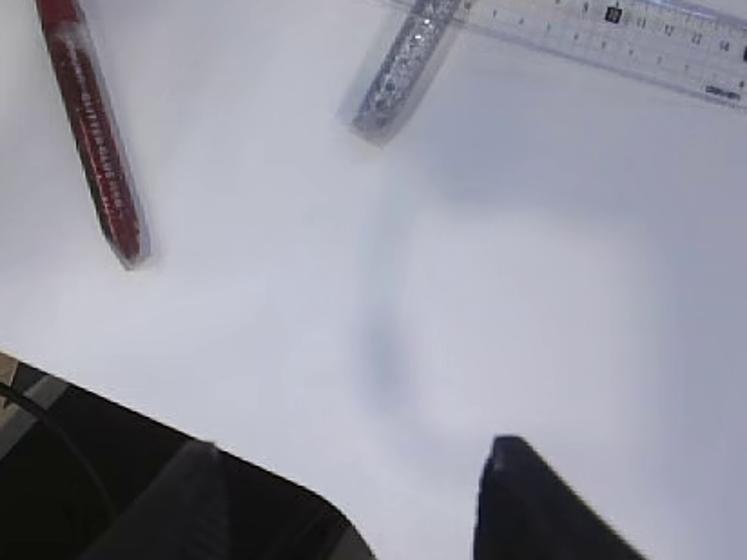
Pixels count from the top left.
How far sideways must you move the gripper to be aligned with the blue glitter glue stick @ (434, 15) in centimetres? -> Relative to the jaws, the side-to-side position of the blue glitter glue stick @ (434, 15) is 3.7 centimeters right.
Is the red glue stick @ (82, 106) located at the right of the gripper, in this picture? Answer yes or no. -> No.
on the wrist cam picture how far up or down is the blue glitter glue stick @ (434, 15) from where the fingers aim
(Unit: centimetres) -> According to the wrist camera, the blue glitter glue stick @ (434, 15) sits relative to the claw's center line at 2.6 centimeters up.
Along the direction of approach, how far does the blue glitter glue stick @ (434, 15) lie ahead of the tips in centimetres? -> The along-axis distance from the fingertips to the blue glitter glue stick @ (434, 15) works out to 23.6 centimeters.
